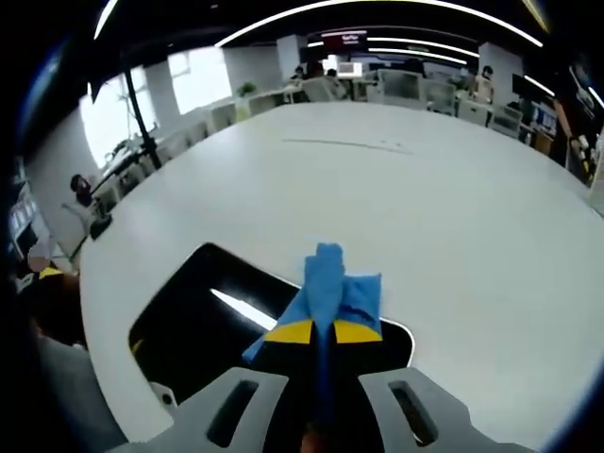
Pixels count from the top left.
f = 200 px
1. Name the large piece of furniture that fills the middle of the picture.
It is a large white table.
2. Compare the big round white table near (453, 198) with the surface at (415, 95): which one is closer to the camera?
big round white table near (453, 198)
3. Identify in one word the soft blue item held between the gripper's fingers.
Cloth
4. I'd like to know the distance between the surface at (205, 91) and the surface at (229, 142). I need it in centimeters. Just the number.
465.1
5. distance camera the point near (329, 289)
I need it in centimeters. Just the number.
11.8
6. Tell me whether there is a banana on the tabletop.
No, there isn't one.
